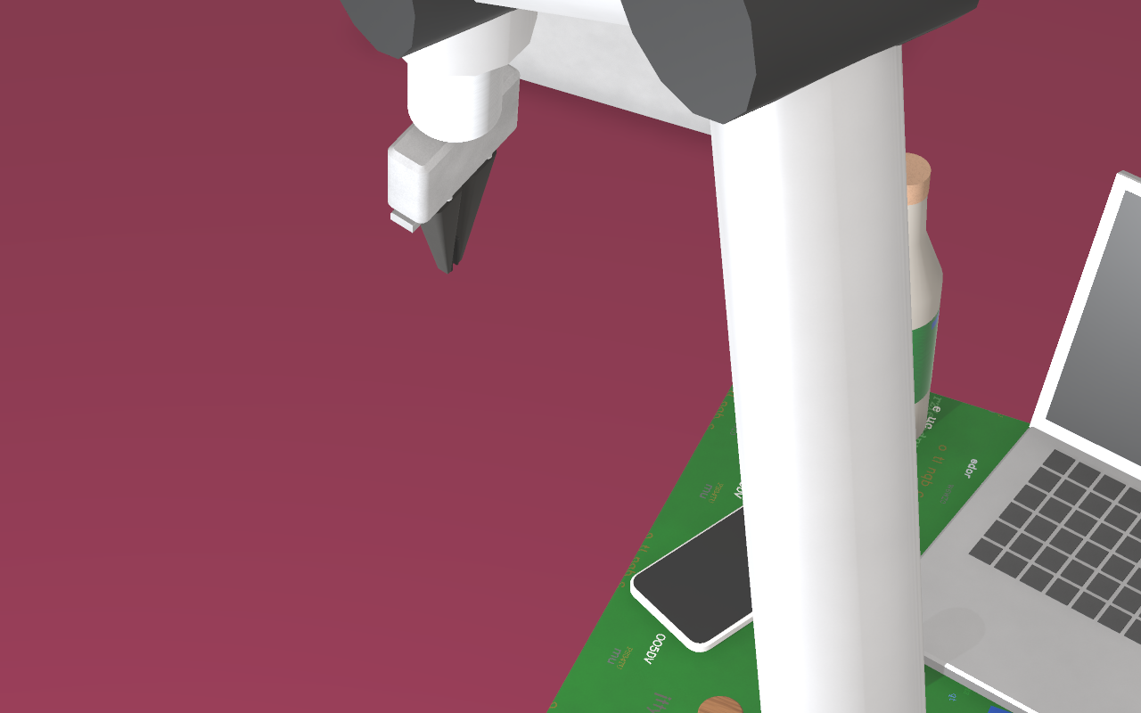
### For this image, determine the depth of the spot at pixel 763,366.
About 1.18 meters from the camera.

### By what amount is the spot at pixel 68,447 deeper than the spot at pixel 1038,515?
About 0.92 meters.

### Depth to the spot at pixel 929,323, please.
1.89 meters from the camera.

